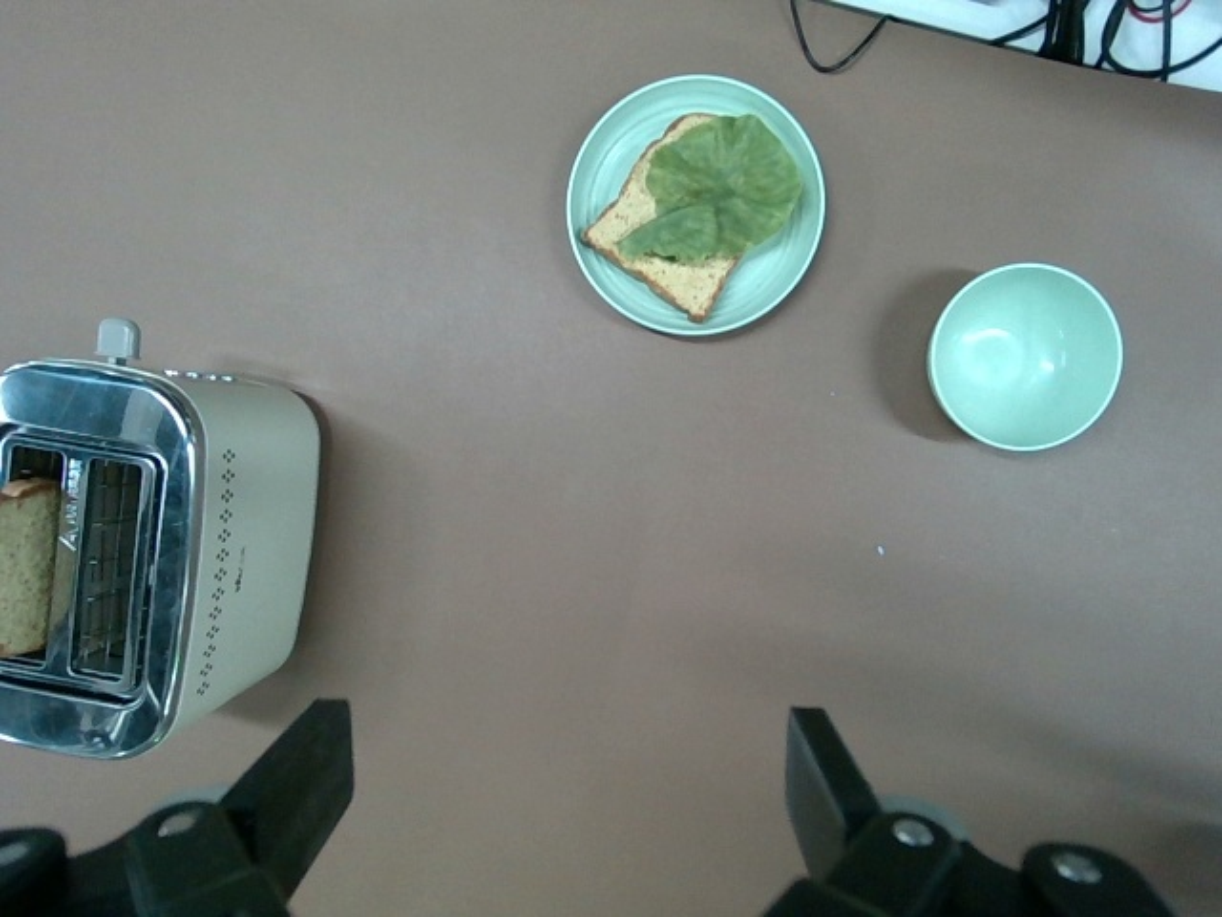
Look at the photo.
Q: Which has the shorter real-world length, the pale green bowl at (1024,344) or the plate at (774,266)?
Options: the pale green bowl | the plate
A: the pale green bowl
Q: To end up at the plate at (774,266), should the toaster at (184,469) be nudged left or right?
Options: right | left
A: right
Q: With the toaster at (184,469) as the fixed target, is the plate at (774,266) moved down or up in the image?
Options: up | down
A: down
